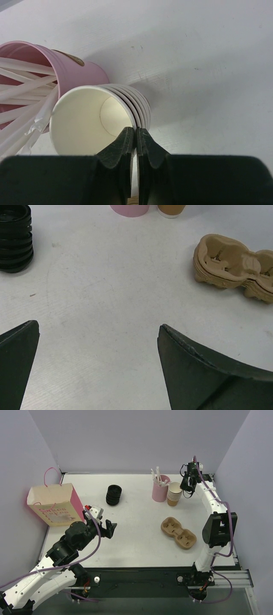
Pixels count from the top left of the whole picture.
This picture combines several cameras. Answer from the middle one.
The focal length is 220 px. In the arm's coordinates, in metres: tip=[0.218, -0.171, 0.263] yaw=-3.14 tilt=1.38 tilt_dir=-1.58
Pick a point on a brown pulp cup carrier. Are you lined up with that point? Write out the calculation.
Brown pulp cup carrier: at (241, 268)
Going straight down, the gripper lands at: (87, 382)
Error right in the image ≈ 0.287 m
Error up in the image ≈ 0.210 m
Image right, in the arm's axes = (cos(yaw), sin(yaw)) = (cos(-3.14), sin(-3.14)) = (-1.000, -0.002)
Image up, in the arm's axes = (-sin(yaw), cos(yaw)) = (0.002, -1.000)
Move = error right × image right + error up × image up = 0.287 × (-1.000, -0.002) + 0.210 × (0.002, -1.000) = (-0.287, -0.211) m
New position = tip + move = (0.218, -0.171) + (-0.287, -0.211) = (-0.069, -0.382) m
Distance to move = √((-0.287)² + (-0.211)²) = 0.356 m
Lined up (within 0.02 m)? 0.356 ≥ 0.02, so no
